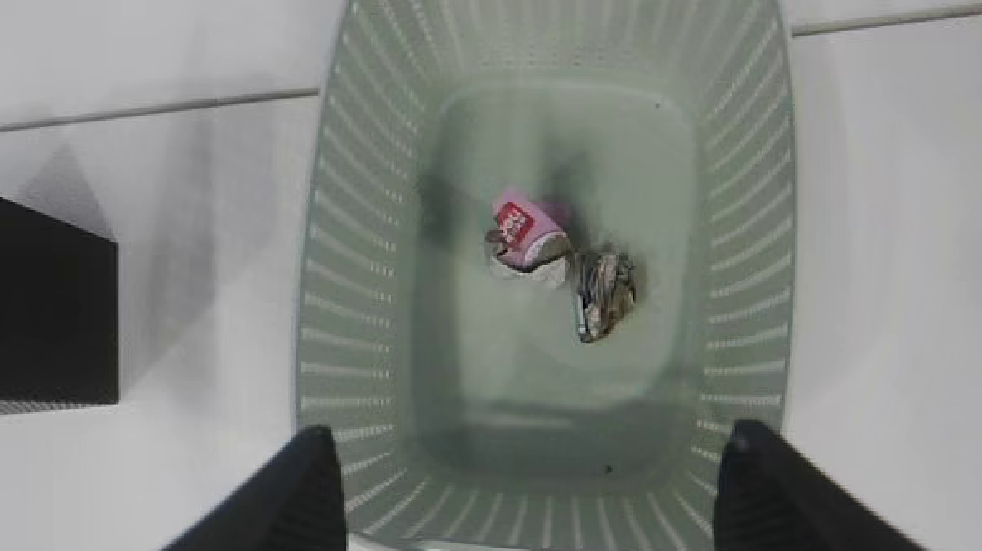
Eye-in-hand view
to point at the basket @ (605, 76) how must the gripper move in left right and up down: right: 4.0cm, up: 0.6cm
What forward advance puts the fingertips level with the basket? 25.9cm
